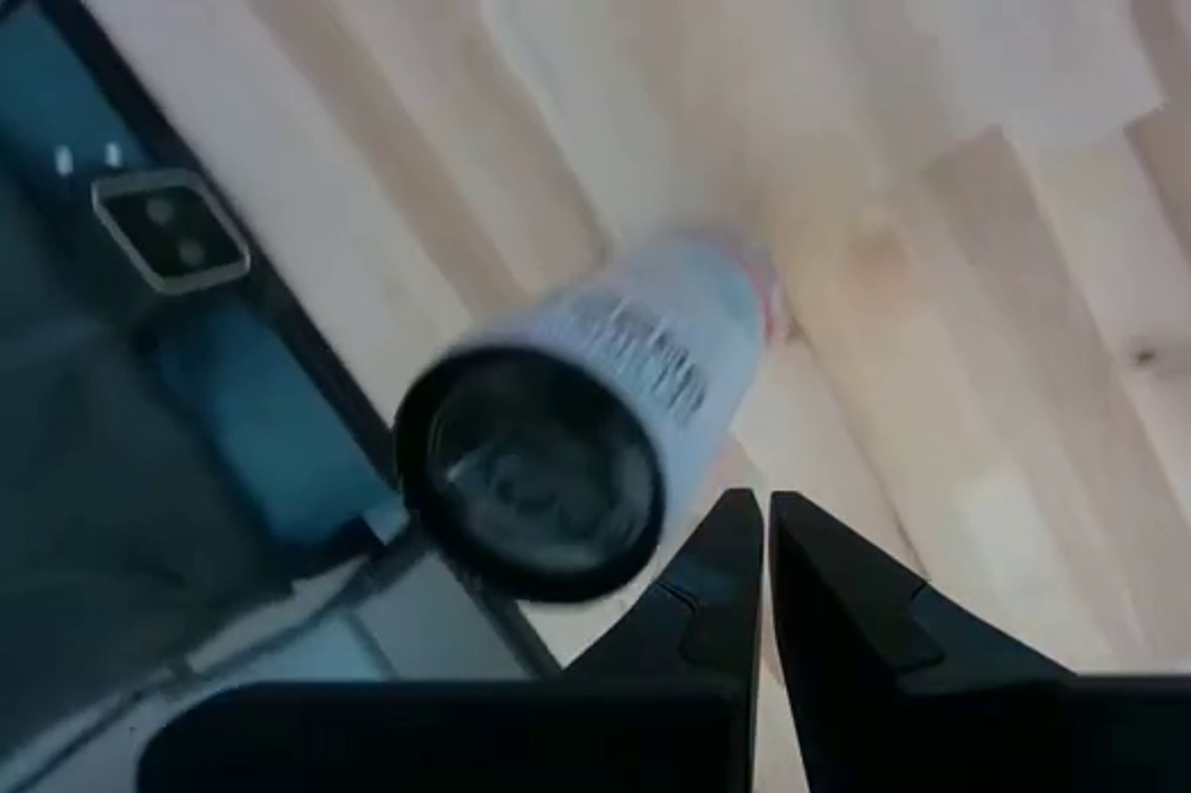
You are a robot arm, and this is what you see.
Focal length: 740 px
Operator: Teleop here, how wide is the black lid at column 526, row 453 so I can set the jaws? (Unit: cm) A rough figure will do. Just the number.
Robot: 5
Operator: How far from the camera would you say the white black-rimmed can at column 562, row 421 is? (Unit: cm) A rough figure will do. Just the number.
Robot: 13
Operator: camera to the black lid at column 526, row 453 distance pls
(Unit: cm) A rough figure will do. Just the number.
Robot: 14
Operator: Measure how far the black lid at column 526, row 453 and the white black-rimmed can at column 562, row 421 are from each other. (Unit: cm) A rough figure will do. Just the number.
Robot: 1
